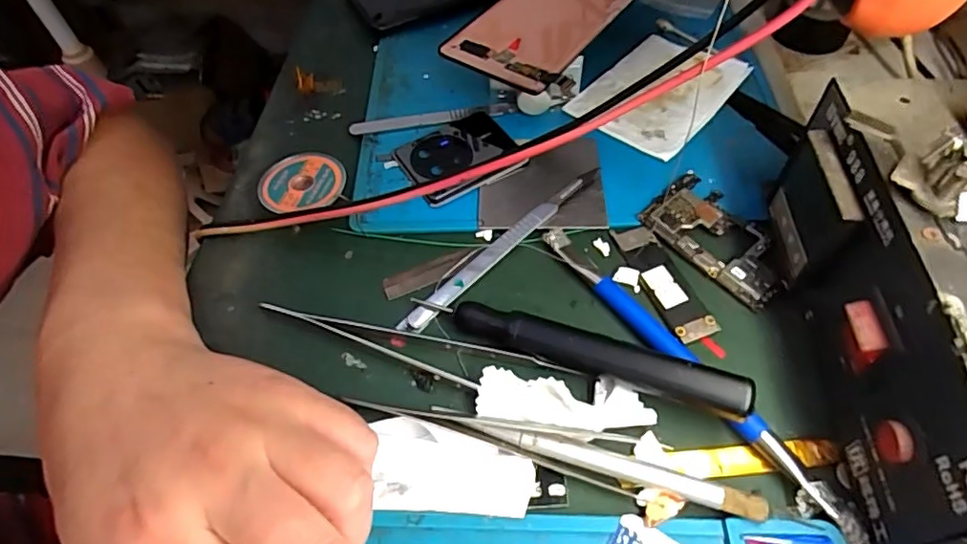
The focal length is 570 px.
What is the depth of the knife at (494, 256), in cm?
28.9
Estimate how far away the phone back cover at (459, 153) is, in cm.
32.6
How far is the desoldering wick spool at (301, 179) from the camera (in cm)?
31.3
